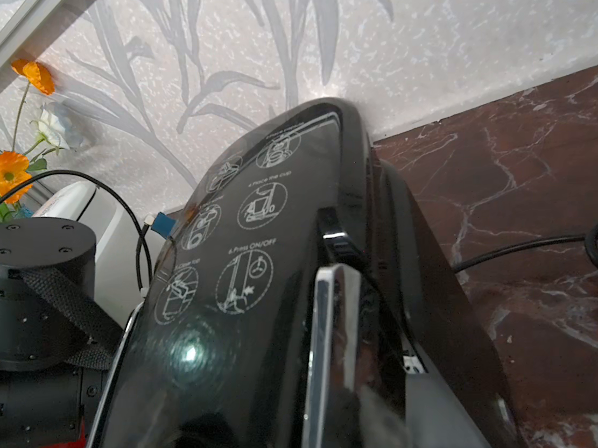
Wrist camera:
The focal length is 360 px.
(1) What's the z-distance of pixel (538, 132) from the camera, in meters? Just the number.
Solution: 0.401
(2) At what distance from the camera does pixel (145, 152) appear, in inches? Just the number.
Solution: 26.8
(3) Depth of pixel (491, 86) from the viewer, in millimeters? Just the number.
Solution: 488
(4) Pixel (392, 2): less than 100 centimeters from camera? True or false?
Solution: true
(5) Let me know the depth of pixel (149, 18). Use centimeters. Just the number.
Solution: 48.4
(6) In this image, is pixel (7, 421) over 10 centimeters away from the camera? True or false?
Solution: true
